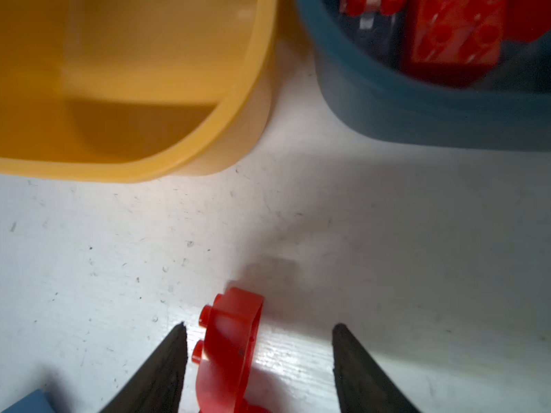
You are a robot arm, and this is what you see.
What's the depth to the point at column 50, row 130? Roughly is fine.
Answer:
Roughly 13 centimetres.
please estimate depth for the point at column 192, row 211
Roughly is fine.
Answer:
Roughly 14 centimetres.
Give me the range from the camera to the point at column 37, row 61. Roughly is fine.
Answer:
Roughly 13 centimetres.
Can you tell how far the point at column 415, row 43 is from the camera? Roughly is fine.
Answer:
Roughly 10 centimetres.
